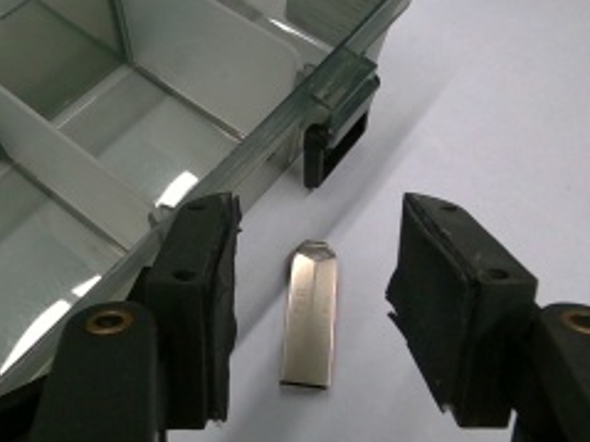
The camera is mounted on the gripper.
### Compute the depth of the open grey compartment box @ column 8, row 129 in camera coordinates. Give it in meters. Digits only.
0.126

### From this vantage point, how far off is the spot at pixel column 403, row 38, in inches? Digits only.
7.6

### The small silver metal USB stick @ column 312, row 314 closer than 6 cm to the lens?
no

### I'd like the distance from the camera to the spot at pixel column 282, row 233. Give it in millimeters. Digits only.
151

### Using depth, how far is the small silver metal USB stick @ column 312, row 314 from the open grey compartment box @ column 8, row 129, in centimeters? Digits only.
8.7

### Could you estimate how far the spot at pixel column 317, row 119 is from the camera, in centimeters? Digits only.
13.5

